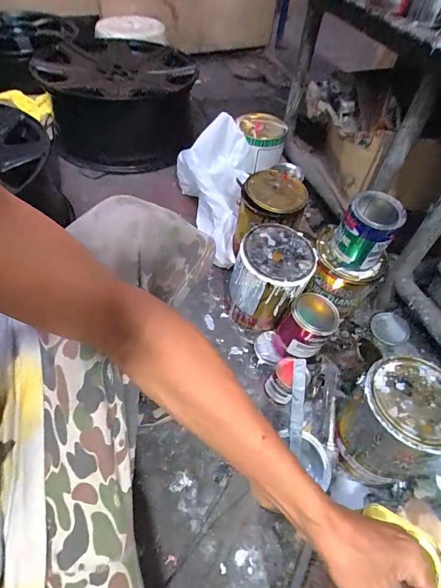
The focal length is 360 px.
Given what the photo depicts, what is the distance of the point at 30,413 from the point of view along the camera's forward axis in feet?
1.126

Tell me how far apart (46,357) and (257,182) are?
70.3 cm

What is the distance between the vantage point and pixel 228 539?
60.6 cm

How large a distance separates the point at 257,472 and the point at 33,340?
0.253 meters

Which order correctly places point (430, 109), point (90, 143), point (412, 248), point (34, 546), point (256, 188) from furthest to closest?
point (90, 143)
point (256, 188)
point (412, 248)
point (430, 109)
point (34, 546)

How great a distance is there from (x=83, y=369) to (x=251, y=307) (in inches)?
19.56

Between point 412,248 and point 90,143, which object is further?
point 90,143

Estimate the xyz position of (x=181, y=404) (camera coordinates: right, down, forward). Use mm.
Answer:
(-34, 98, 316)

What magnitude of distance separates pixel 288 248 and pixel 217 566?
1.976 feet

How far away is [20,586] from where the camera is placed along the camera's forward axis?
11.96 inches

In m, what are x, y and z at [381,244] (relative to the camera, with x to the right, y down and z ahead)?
(0.316, -0.097, 0.698)

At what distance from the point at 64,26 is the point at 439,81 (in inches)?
60.16

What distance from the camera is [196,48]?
6.563ft

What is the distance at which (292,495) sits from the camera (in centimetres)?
30.2

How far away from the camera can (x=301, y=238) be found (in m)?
0.801

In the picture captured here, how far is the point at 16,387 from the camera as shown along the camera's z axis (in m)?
0.348

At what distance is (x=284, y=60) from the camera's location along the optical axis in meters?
1.948

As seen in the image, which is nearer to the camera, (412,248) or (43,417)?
(43,417)

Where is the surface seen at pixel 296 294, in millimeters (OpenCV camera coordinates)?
(162, 2, 758)

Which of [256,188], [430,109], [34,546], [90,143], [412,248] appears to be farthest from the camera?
[90,143]

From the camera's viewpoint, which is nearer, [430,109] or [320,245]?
[430,109]

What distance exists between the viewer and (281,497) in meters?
0.308

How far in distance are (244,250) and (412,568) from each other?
57.6 cm
